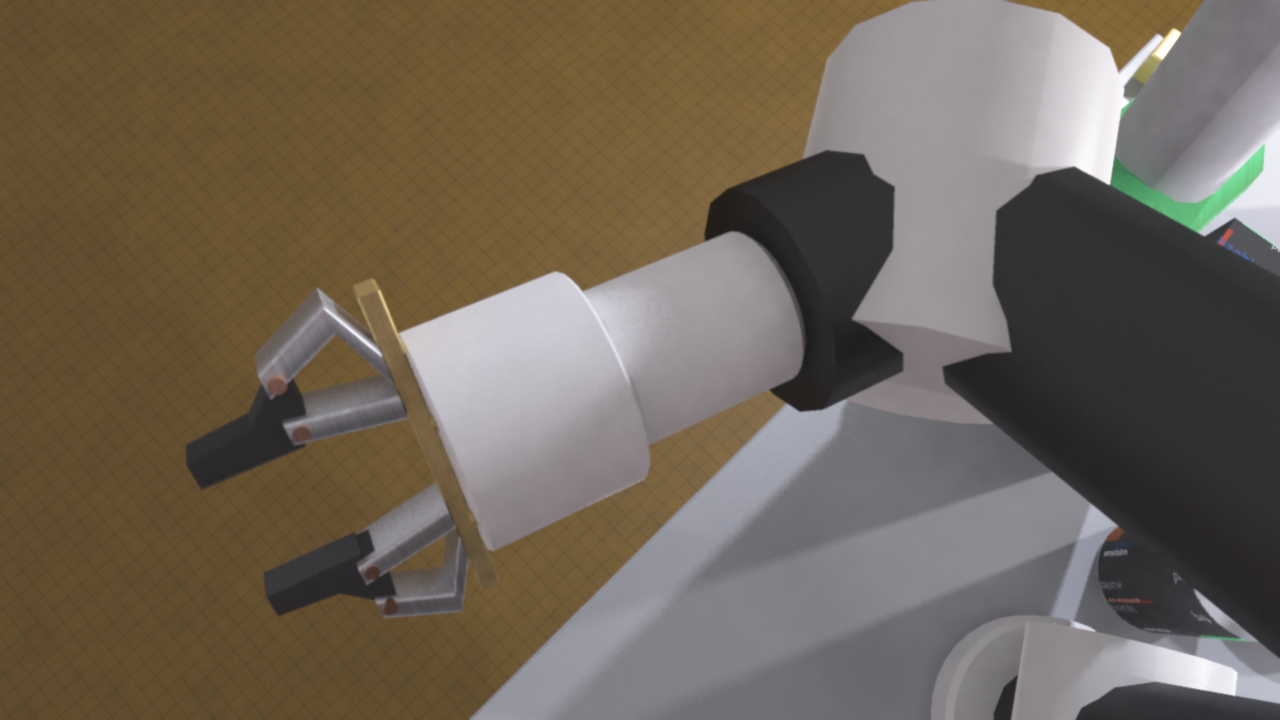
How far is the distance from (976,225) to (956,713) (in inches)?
15.36

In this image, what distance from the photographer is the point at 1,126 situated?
5.223 feet

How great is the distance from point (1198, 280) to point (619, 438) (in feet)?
0.500

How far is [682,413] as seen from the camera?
0.854 ft

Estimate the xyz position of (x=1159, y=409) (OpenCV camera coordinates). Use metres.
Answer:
(0.126, 0.012, 0.216)

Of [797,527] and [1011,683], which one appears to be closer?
[1011,683]

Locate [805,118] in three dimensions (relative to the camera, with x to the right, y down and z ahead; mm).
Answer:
(296, -432, 1594)

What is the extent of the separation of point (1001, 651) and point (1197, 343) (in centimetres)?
38.8

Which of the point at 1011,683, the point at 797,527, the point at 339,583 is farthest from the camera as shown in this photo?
the point at 797,527

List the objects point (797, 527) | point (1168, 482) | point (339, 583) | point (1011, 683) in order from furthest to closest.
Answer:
1. point (797, 527)
2. point (1011, 683)
3. point (339, 583)
4. point (1168, 482)

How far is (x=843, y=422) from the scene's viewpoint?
0.616m

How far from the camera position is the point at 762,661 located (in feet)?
1.894

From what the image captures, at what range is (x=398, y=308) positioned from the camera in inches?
59.31

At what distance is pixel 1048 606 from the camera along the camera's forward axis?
23.05 inches

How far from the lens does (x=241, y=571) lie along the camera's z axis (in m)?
1.399

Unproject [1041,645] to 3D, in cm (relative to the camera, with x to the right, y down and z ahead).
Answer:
(21.4, 15.3, 47.6)

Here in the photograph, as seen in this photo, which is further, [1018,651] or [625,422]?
[1018,651]

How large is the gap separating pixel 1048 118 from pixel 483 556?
21.5 centimetres

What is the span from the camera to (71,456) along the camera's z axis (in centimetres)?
144.5

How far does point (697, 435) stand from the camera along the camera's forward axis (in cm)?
145.2

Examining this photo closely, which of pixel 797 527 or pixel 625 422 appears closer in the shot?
pixel 625 422

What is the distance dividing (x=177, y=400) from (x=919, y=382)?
1.452 meters

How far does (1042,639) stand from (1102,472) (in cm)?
28.8
